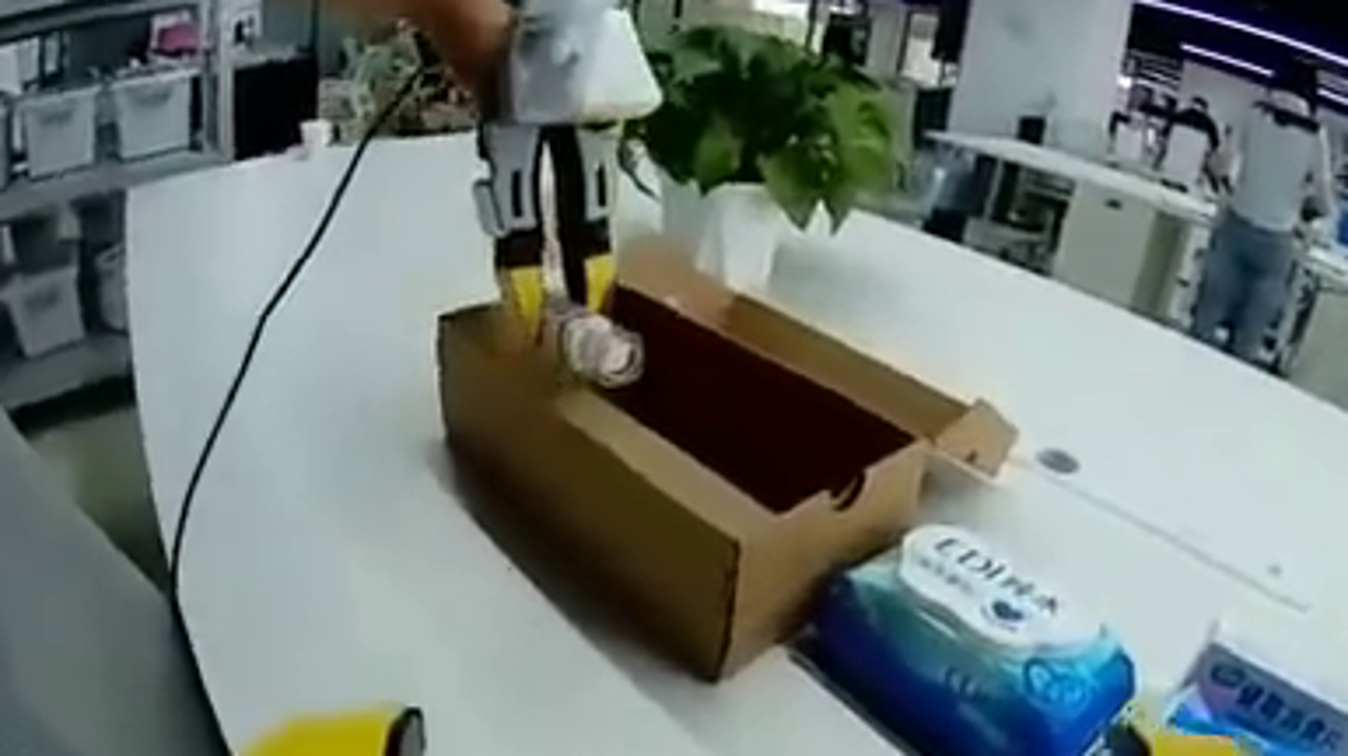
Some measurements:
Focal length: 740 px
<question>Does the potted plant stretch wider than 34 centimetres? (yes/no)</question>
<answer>no</answer>
